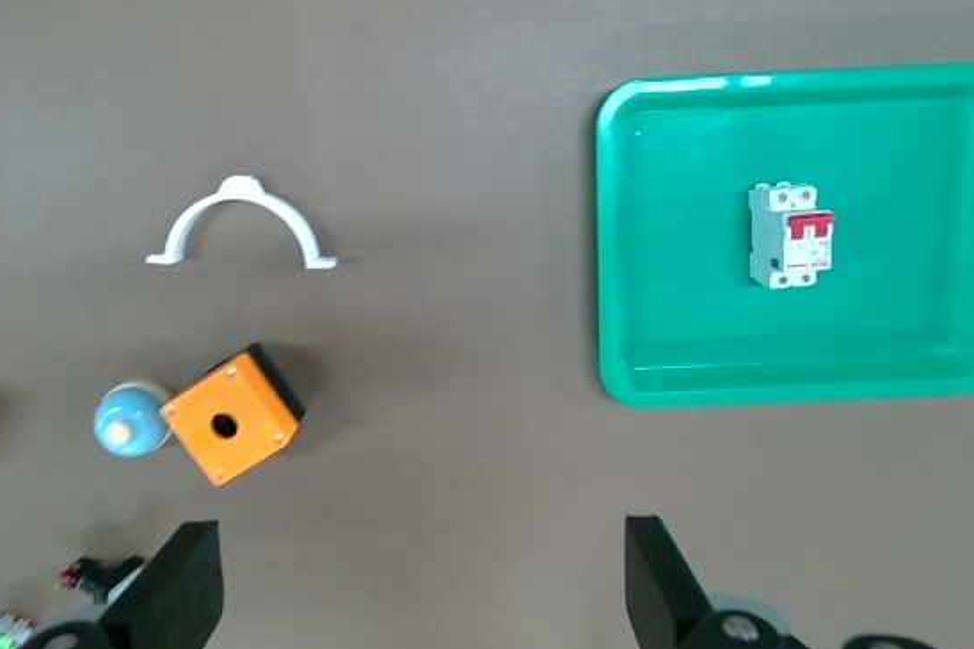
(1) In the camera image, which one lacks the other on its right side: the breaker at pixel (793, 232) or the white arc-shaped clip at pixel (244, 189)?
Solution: The breaker
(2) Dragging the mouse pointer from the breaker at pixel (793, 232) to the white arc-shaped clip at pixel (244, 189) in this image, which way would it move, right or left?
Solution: Left
